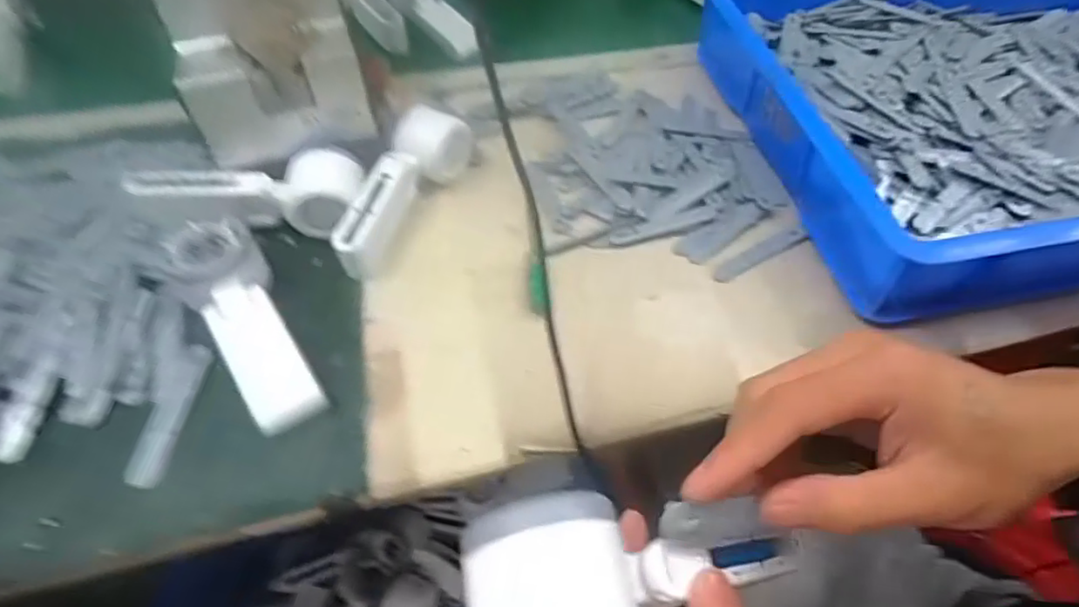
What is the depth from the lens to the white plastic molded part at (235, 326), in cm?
41.8
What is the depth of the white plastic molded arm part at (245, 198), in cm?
49.7
